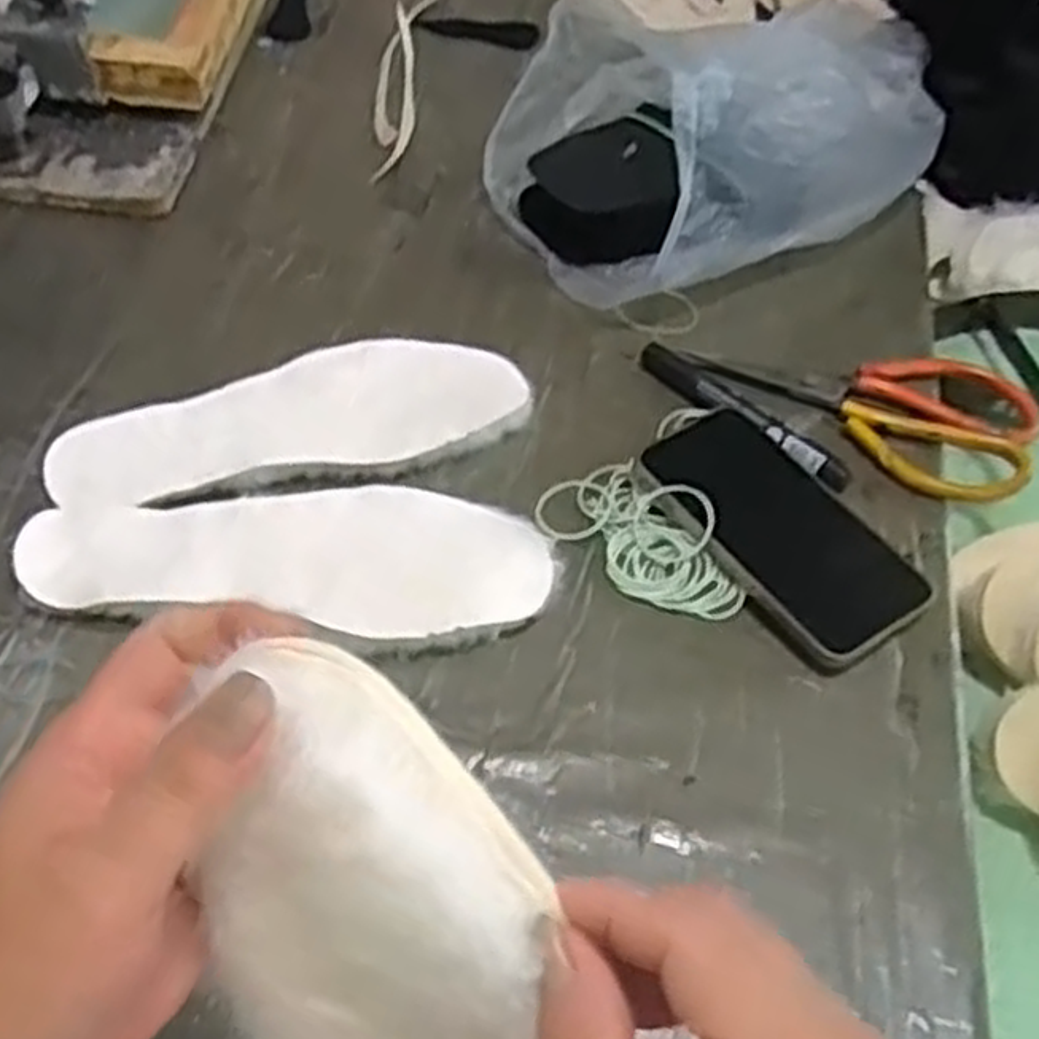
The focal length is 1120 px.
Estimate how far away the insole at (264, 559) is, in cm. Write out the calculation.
Opposite edges: (22, 529), (555, 582)
Real size parallel to the image plane ~ 28.0 cm
Size in pixels = sqrt((555 - 22)**2 + (582 - 529)**2) = 536 px
Distance from the camera = focal length * real size / size in pixels = 1120 * 28.0 / 536 = 58.5 cm
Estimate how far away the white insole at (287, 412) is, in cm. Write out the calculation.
Opposite edges: (43, 458), (530, 384)
Real size parallel to the image plane ~ 27.9 cm
Size in pixels = sqrt((530 - 43)**2 + (458 - 384)**2) = 493 px
Distance from the camera = focal length * real size / size in pixels = 1120 * 27.9 / 493 = 63.4 cm
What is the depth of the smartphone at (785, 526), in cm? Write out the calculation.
Opposite edges: (678, 430), (888, 640)
Real size parallel to the image plane ~ 15.3 cm
Size in pixels = sqrt((888 - 678)**2 + (640 - 430)**2) = 297 px
Distance from the camera = focal length * real size / size in pixels = 1120 * 15.3 / 297 = 57.7 cm
